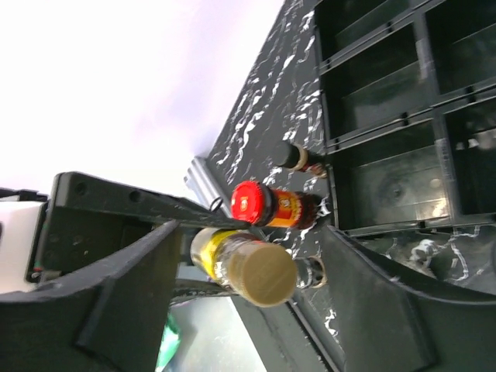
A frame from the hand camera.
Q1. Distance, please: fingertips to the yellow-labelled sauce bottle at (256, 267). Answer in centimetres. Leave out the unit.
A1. 2.0

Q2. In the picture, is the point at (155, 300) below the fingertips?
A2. yes

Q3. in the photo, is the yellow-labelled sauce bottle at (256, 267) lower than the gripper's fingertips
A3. yes

